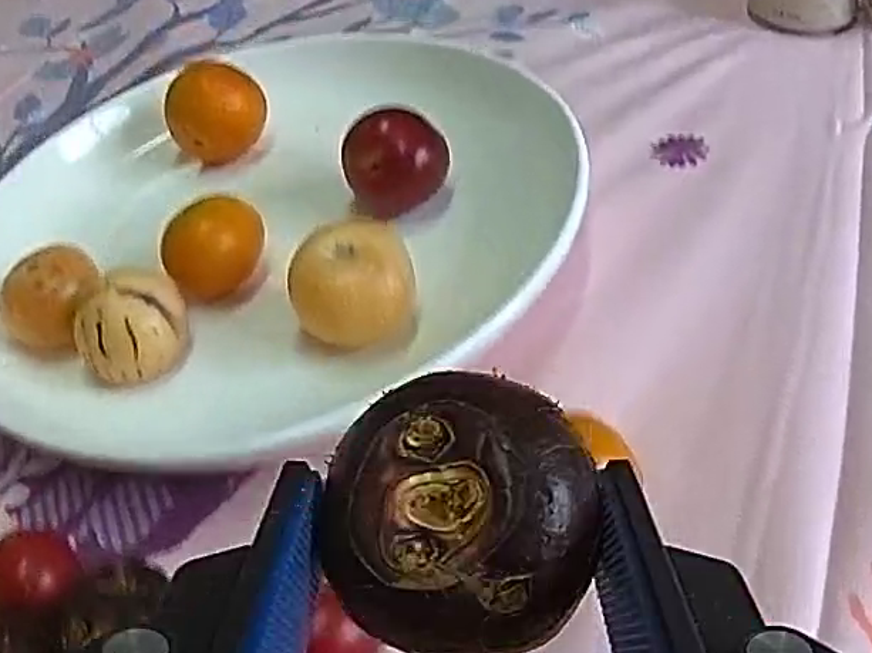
Q1. distance the dark purple-brown fruit @ column 458, row 505 and the white plate @ column 253, row 390
[millimetres] Roughly is fine.
A1. 187 millimeters

Q2. Before I do anything, I need to know how wide the red tomato @ column 396, row 160 is. [millimetres] Roughly is fine.
A2. 39 millimeters

